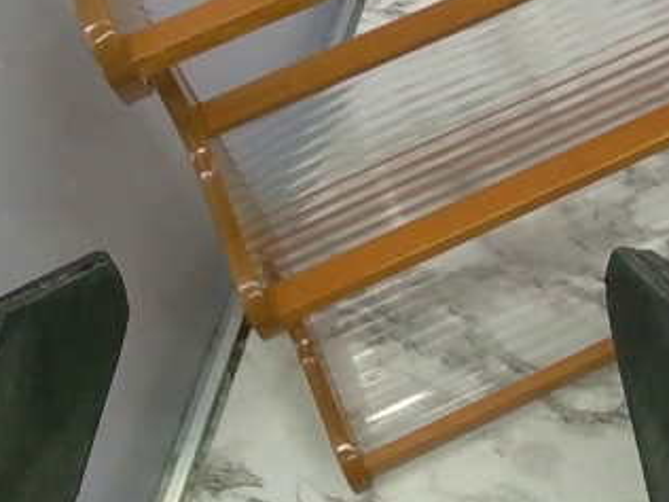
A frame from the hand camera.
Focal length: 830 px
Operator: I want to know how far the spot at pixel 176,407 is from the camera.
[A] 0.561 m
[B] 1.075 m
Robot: A
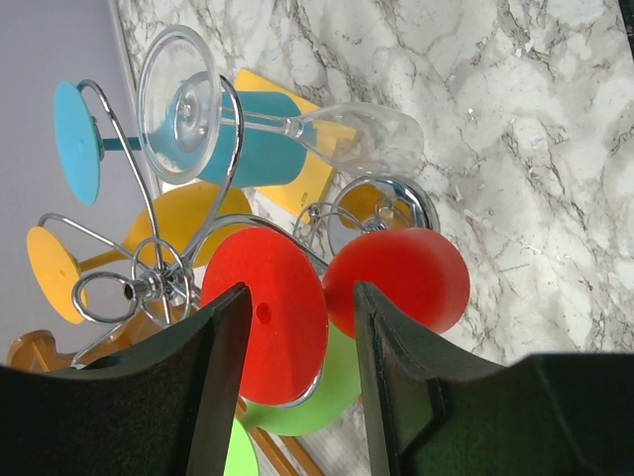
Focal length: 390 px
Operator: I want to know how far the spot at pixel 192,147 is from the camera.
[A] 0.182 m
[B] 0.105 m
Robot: A
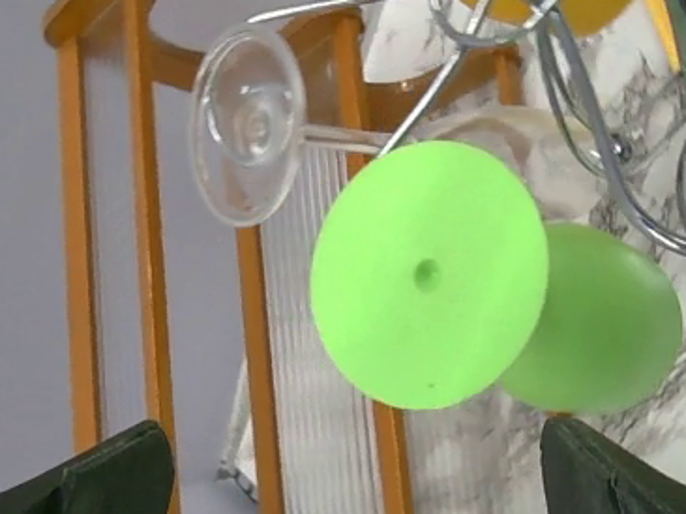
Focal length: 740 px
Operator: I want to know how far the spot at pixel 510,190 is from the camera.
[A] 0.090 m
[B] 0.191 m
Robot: B
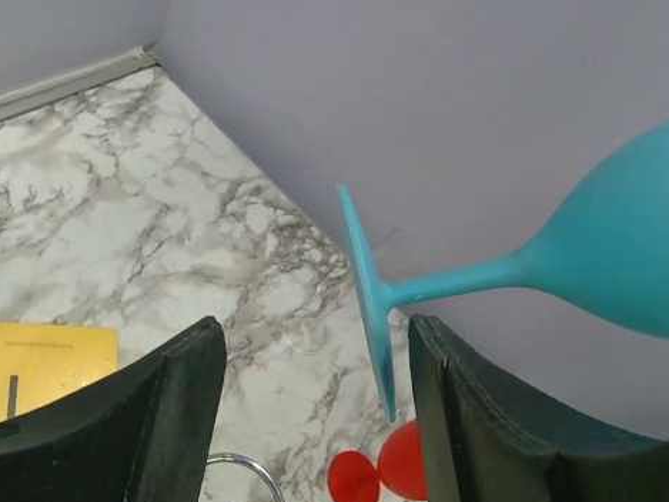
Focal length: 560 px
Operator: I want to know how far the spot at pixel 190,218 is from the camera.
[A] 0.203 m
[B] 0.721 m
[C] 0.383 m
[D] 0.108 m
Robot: B
